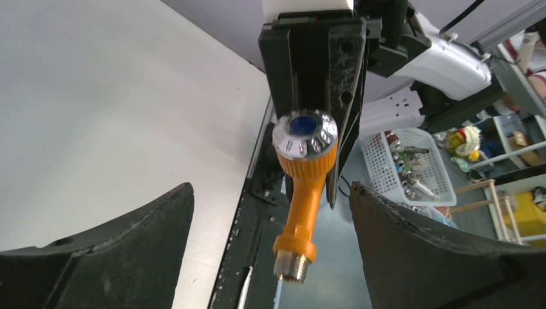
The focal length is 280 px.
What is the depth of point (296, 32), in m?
0.179
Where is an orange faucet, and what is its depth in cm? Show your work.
Position in the image: (306, 129)
Edge pixels: (305, 111), (305, 275)
Span in pixels = 275 - 111 = 164 px
Real span ≈ 10.0 cm
Distance = focal length × real span / span in pixels = 280 × 10.0 / 164 = 17.1 cm
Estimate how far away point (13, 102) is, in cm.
39.6
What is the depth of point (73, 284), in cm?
6.0
